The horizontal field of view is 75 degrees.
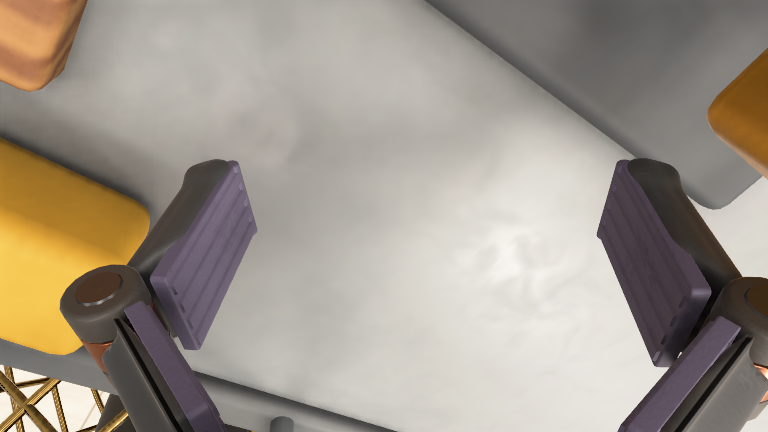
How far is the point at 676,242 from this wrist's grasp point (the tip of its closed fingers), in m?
0.06

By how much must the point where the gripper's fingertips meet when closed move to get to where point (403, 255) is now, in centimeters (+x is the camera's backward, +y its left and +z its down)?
(-11.7, 0.0, 2.6)

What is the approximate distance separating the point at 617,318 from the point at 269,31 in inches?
9.88

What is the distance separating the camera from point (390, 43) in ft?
0.62

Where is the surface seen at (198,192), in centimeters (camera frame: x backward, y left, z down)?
(-12.0, 4.5, -0.6)

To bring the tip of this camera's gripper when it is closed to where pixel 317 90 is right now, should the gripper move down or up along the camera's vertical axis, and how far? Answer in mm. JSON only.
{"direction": "up", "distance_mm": 44}

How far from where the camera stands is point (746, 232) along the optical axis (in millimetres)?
268

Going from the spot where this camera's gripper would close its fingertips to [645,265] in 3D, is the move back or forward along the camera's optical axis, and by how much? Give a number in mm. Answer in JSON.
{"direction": "back", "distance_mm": 29}

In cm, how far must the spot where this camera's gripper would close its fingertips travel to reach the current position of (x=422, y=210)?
10.2

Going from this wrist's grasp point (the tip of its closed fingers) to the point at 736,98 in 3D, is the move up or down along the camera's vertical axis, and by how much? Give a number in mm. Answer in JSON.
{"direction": "up", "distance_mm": 18}

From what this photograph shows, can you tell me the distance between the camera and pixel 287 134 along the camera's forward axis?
8.18 inches

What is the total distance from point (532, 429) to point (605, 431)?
6.0 cm

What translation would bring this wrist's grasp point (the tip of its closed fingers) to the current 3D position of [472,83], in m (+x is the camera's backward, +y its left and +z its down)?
(-0.067, -0.026, -0.048)

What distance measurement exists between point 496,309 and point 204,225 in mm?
205

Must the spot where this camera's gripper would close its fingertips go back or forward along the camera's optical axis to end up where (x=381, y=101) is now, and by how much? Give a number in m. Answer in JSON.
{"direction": "forward", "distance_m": 0.068}

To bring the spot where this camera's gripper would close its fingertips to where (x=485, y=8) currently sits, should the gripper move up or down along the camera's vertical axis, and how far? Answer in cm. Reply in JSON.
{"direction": "up", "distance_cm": 6.4}

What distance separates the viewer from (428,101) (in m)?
0.21

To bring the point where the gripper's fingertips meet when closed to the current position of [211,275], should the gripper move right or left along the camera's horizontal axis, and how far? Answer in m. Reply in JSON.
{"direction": "left", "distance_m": 0.051}

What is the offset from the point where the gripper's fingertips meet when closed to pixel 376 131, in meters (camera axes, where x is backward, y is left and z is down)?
(-0.075, 0.013, -0.030)

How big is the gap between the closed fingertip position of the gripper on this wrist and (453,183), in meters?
0.10
